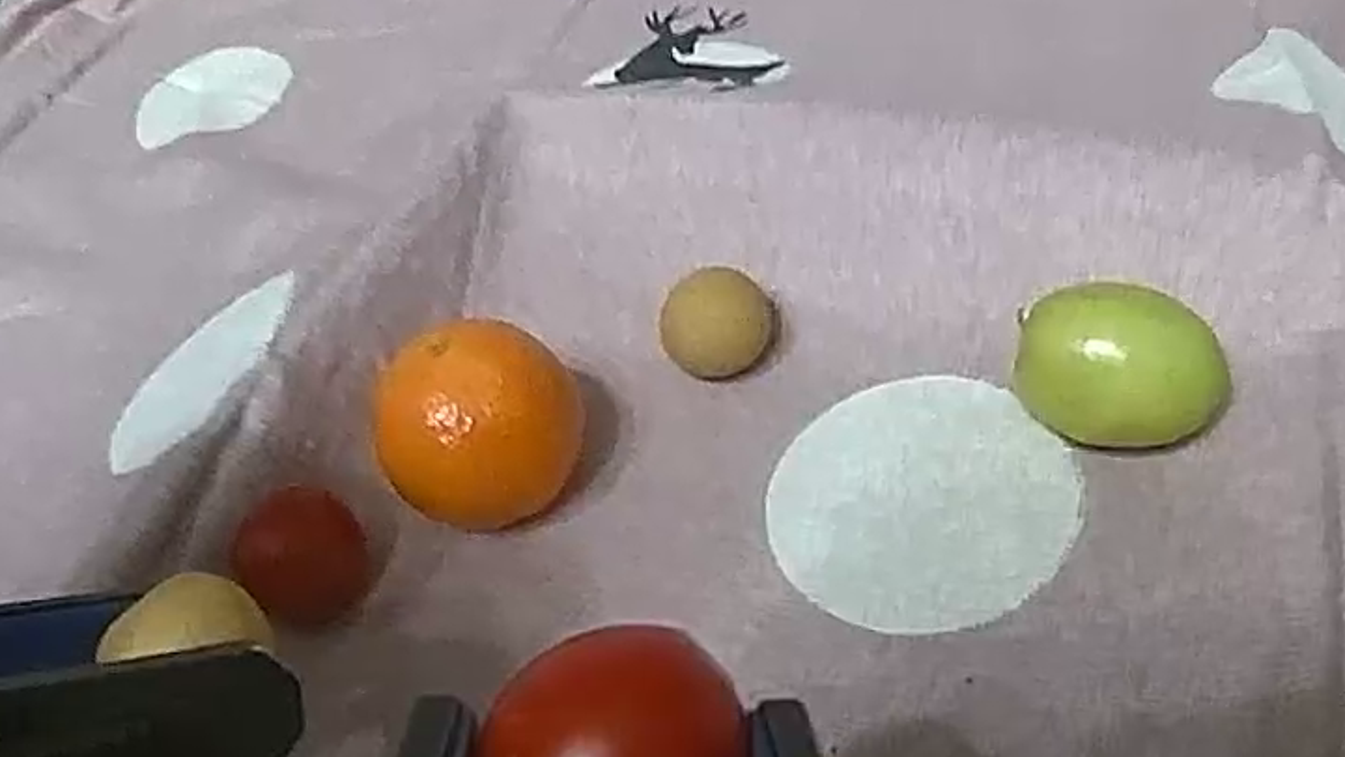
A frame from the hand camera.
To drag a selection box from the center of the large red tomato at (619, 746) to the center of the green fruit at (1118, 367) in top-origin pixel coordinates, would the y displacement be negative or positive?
negative
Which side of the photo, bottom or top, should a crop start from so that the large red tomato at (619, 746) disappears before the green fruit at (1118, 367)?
bottom
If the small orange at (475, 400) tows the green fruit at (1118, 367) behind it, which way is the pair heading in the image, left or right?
left
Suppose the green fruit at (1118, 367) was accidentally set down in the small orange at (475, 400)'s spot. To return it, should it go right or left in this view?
right
